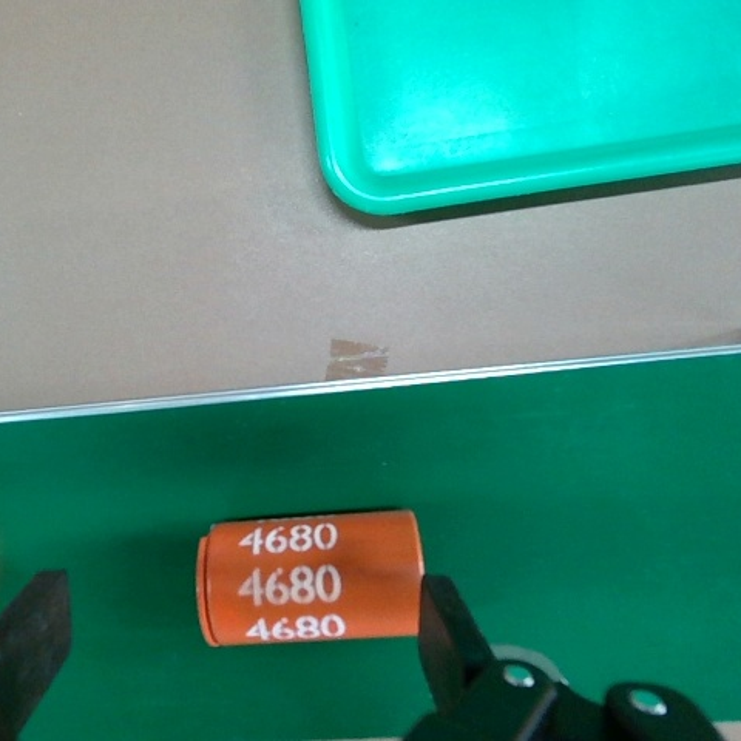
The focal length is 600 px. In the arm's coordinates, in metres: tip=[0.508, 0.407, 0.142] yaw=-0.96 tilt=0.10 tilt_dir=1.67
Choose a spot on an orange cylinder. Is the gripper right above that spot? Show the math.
Orange cylinder: at (311, 578)
Going straight down, the gripper lands at: (276, 514)
Offset right in the picture ≈ 0.014 m
Offset up in the picture ≈ -0.016 m
Picture right, in the arm's axes = (cos(yaw), sin(yaw)) = (cos(-0.96), sin(-0.96)) = (0.574, -0.819)
Picture up, in the arm's axes = (-sin(yaw), cos(yaw)) = (0.819, 0.574)
Move = offset right × picture right + offset up × picture up = 0.014 × (0.574, -0.819) + (-0.016) × (0.819, 0.574) = (-0.005, -0.021) m
Goal = tip + move = (0.508, 0.407) + (-0.005, -0.021) = (0.503, 0.386) m
Distance to move = √((-0.005)² + (-0.021)²) = 0.022 m
Lined up (within 0.02 m)? 0.022 ≥ 0.02, so no
